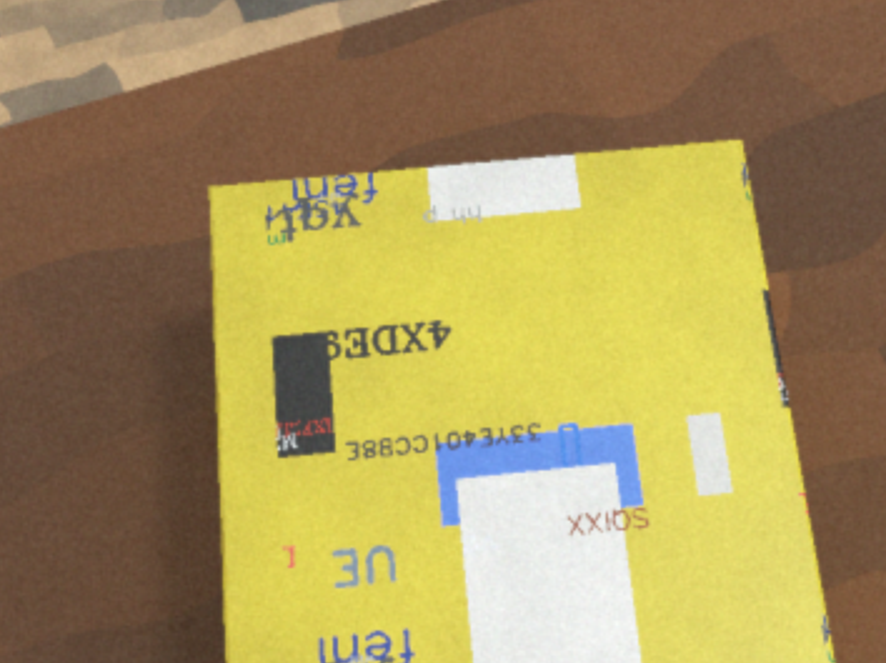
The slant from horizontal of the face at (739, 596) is 0 deg.
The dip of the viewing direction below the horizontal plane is 64 deg.
